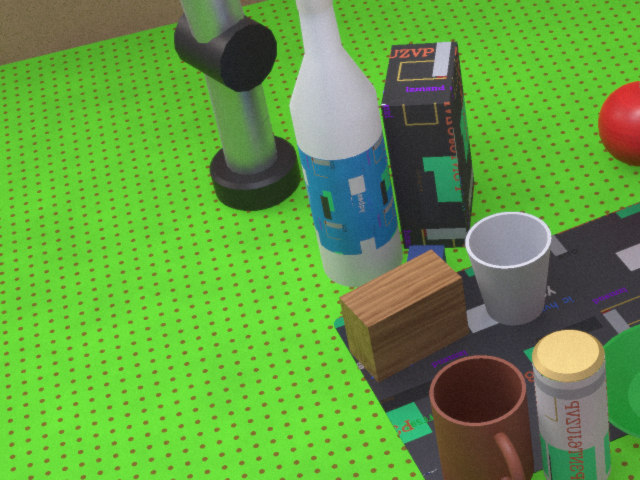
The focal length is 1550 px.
distance the can at [572, 406] and the cup at [509, 247] Answer: 0.26 metres.
How far off is the bottle at [343, 155] from whoever took this picture? Answer: 1.33 metres.
The box at [428, 144] is how far from the camera? Answer: 1.38 metres.
Estimate the real-world distance between the point at [354, 102] and the bottle at [343, 155]. Answer: 0.05 metres.
how far is the point at [398, 290] from the box at [428, 144] in real life Answer: 0.14 metres.
How far would I have to move to get from the point at [234, 138] to the point at [499, 268] in a straight line? Answer: 0.33 metres.
